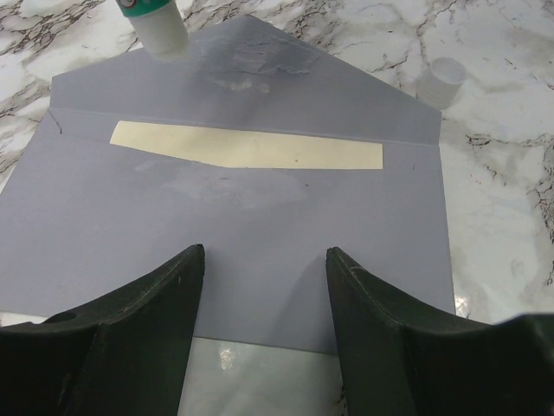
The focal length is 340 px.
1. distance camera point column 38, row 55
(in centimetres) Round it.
21
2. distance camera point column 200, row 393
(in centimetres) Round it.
13
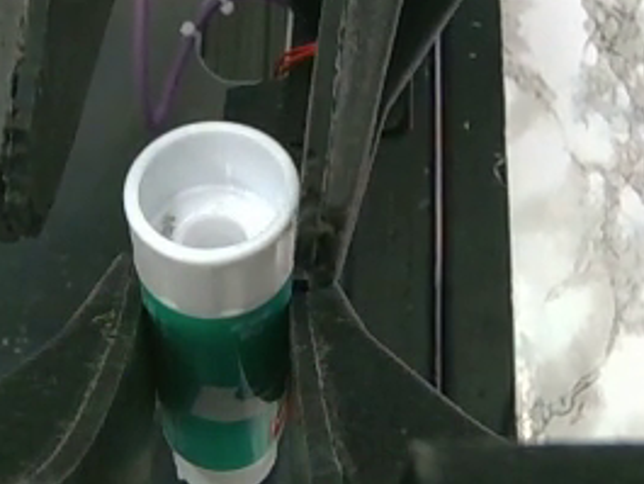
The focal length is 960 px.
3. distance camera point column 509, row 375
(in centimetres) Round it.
43
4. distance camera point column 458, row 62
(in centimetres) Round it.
51
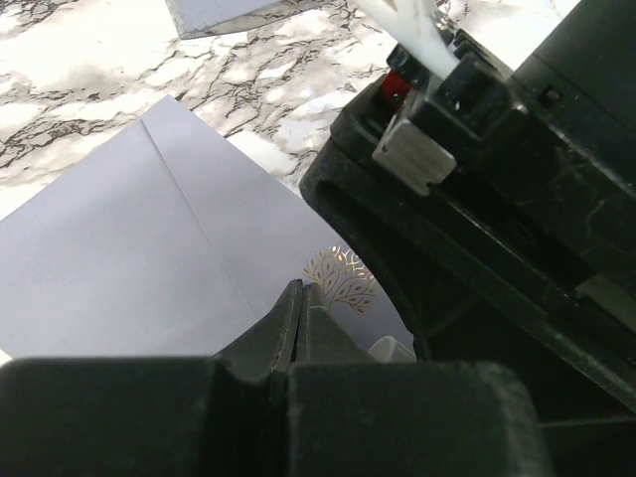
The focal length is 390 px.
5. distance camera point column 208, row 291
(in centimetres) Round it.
15
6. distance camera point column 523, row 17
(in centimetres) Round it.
26
